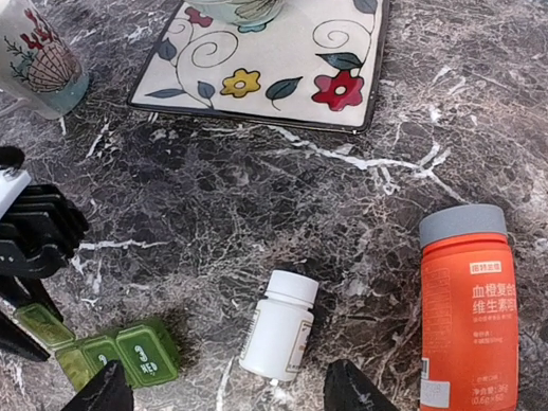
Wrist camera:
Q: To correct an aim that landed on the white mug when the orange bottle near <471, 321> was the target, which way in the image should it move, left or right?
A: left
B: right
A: B
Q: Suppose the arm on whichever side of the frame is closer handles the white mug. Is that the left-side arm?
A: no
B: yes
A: B
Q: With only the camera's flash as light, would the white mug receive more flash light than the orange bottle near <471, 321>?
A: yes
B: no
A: B
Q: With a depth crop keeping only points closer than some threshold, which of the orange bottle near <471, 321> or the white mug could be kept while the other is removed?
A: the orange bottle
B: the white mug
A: A
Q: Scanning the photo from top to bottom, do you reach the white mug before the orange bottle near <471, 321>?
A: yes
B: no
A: A
